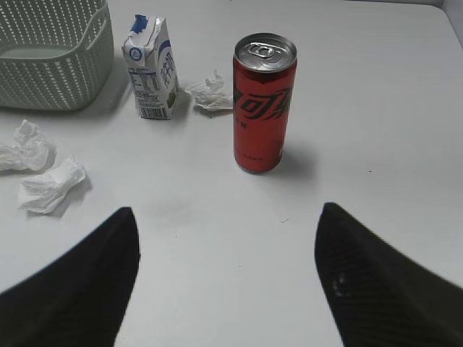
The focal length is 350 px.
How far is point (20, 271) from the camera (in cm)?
33.6
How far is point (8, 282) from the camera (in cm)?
32.9
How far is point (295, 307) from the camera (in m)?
0.31
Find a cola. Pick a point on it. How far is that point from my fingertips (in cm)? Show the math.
Where the fingertips would meet: pixel (229, 234), depth ≈ 12.1 cm
Cola: pixel (262, 103), depth ≈ 31.6 cm
Forward = object depth - fingertip depth = 31.6 - 12.1 = 19.5 cm
Right of the fingertips ≈ 2.8 cm
Down from the fingertips ≈ -7.7 cm
Straight-line distance = sqrt(forward^2 + right^2 + down^2) = sqrt(19.5^2 + 2.8^2 + (-7.7)^2) = 21.2 cm
